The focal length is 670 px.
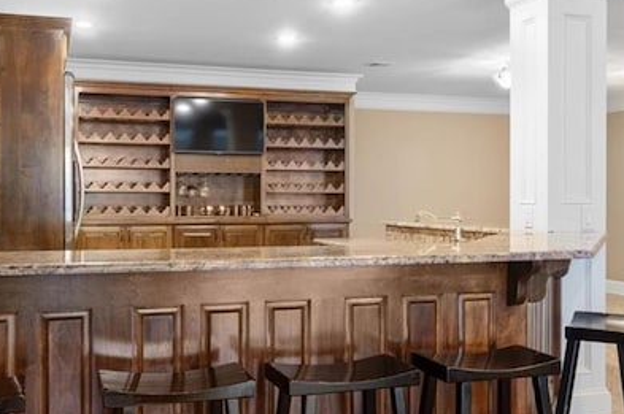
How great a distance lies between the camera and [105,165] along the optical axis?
6381 millimetres

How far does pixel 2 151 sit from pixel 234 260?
2025mm

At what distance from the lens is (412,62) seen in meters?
6.54

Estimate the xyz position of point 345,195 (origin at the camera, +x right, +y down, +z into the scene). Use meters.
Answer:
(0.34, -0.12, 7.23)

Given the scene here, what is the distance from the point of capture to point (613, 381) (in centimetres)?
453

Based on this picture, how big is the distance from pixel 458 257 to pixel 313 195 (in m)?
5.06

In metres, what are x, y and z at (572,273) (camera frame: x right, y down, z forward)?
(1.35, 0.35, 3.68)

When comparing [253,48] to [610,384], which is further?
[253,48]

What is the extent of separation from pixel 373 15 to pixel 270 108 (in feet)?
8.27

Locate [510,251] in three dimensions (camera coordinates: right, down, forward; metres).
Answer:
(0.69, 0.16, 2.46)

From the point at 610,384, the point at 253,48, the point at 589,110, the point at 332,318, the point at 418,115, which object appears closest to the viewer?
the point at 332,318

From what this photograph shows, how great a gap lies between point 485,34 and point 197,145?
2.82m

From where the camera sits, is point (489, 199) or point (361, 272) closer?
point (361, 272)

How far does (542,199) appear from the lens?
364cm

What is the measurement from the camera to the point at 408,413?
97.7 inches

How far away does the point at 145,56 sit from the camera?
594 centimetres

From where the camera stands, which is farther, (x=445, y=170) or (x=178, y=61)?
(x=445, y=170)

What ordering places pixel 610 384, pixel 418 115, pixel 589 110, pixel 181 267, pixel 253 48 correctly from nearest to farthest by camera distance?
pixel 181 267
pixel 589 110
pixel 610 384
pixel 253 48
pixel 418 115

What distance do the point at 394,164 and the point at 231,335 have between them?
6525 millimetres

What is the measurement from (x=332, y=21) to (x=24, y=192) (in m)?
2.54

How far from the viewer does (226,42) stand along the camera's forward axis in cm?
550

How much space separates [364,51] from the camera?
6.00 metres

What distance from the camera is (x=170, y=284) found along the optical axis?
2165 mm
